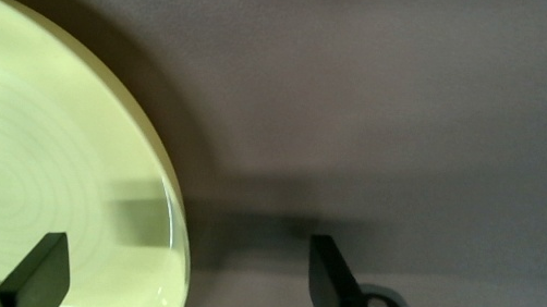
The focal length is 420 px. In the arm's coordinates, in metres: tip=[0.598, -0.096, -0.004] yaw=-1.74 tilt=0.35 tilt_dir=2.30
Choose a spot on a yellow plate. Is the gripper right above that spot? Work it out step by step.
Yellow plate: at (9, 139)
Going straight down, the gripper lands at: (194, 246)
Gap right in the picture ≈ -0.067 m
Gap up in the picture ≈ 0.042 m
Picture right, in the arm's axes = (cos(yaw), sin(yaw)) = (cos(-1.74), sin(-1.74)) = (-0.168, -0.986)
Picture up, in the arm's axes = (-sin(yaw), cos(yaw)) = (0.986, -0.168)
Move = gap right × picture right + gap up × picture up = -0.067 × (-0.168, -0.986) + 0.042 × (0.986, -0.168) = (0.053, 0.059) m
Goal = tip + move = (0.598, -0.096) + (0.053, 0.059) = (0.651, -0.037) m
Length of the move = √(0.053² + 0.059²) = 0.079 m
Lined up (within 0.02 m)? 0.079 ≥ 0.02, so no
